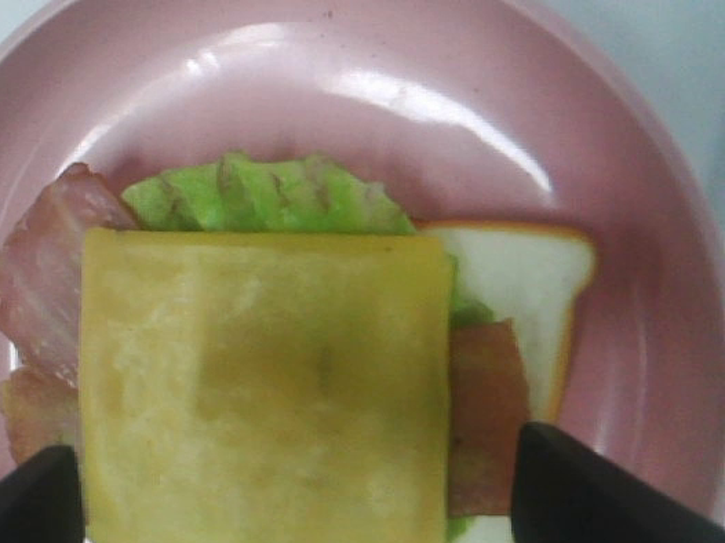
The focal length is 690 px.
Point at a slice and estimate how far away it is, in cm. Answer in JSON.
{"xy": [266, 385], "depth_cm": 14.6}
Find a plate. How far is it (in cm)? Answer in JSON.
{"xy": [478, 106], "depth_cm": 16.3}
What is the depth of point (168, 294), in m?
0.150
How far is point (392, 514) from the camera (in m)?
0.145
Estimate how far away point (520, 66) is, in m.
0.150
